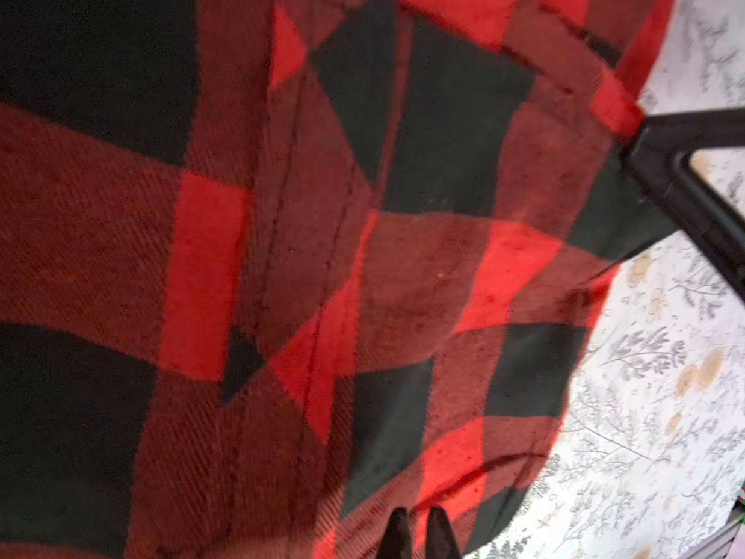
### You're looking through the wrist camera. How would you move to aim straight at the plaid cloth at pixel 254,210? Report lengths in cm. No need to be exact.
3 to the left, 7 up

### What is the forward (approach-axis) distance from the jaw tips to the plaid cloth at pixel 254,210? Report lengths in cm. No need to be exact. Leave out the unit.
2

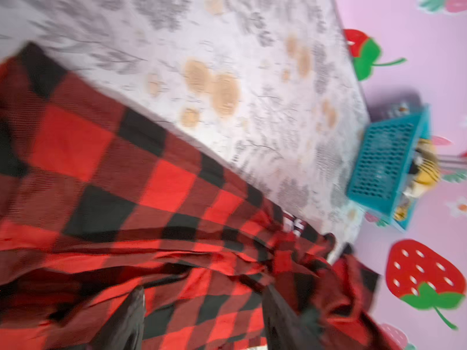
### You're looking through the wrist camera. How would you move to aim straight at the cloth at pixel 82,207? Report lengths in cm. No need to be exact.
9 to the left, 0 up

### What is the forward (approach-axis) distance from the jaw tips to the cloth at pixel 82,207? Report lengths in cm. No need to be exact. Leave out the unit.
7

